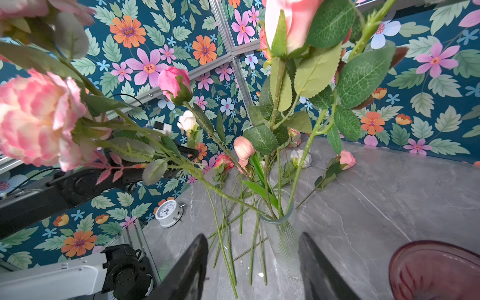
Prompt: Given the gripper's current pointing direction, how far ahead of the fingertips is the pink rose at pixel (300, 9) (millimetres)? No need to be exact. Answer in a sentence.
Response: Moving straight along its axis, the tool tip reaches the level of the pink rose at pixel (300, 9) after 80 millimeters.

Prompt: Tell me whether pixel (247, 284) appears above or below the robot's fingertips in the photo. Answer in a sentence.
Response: Pixel (247, 284) appears below the robot's fingertips in the photo.

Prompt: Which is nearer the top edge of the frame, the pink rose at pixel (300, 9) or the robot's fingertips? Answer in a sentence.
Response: The pink rose at pixel (300, 9) is nearer the top of the frame than the robot's fingertips.

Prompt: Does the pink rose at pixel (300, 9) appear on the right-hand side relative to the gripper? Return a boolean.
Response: True

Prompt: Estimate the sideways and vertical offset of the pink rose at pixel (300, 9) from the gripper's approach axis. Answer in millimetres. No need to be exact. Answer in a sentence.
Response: Move the gripper 35 millimeters to the right and 114 millimeters up.

